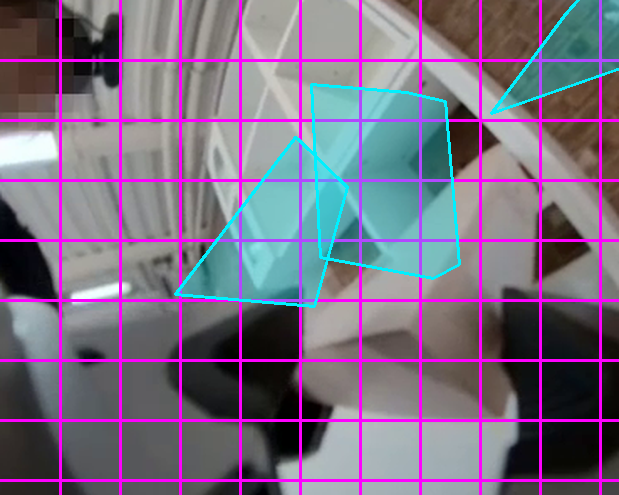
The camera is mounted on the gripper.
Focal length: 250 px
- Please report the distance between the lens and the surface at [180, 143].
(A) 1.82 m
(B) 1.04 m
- (A) 1.82 m
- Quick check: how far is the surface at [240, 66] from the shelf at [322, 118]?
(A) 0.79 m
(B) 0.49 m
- (B) 0.49 m
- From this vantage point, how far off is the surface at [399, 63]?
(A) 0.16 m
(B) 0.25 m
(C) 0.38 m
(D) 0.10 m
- (B) 0.25 m
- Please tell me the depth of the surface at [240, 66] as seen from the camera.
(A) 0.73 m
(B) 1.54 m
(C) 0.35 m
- (A) 0.73 m
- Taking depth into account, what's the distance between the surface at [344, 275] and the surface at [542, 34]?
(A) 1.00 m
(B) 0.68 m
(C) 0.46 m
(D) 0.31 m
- (A) 1.00 m
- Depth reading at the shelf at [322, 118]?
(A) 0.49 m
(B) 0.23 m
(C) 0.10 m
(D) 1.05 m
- (A) 0.49 m
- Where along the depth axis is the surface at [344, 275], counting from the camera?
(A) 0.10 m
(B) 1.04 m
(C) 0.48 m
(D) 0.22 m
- (B) 1.04 m
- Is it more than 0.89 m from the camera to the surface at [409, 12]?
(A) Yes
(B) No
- (B) No
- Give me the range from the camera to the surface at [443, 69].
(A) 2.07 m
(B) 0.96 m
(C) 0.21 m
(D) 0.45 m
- (C) 0.21 m
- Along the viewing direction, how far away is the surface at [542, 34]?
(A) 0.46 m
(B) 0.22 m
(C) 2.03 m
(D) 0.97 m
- (B) 0.22 m
